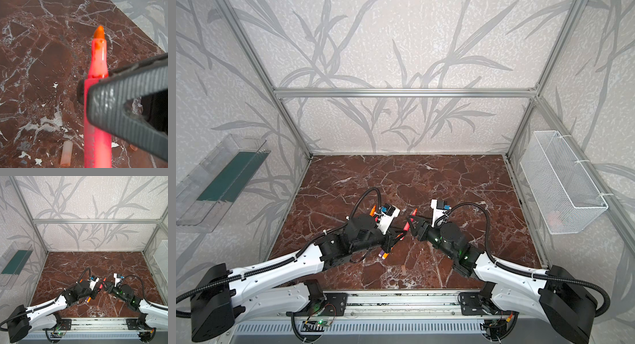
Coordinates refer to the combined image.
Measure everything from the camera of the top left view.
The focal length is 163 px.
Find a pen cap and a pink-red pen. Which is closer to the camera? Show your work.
Pen cap: at (66, 152), depth: about 26.1 cm
Pink-red pen: at (97, 140), depth: about 8.2 cm
Depths: 8.2 < 26.1
Closer to the camera: pink-red pen
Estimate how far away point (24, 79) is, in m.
0.309
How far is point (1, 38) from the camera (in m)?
0.335
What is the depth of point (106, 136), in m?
0.083
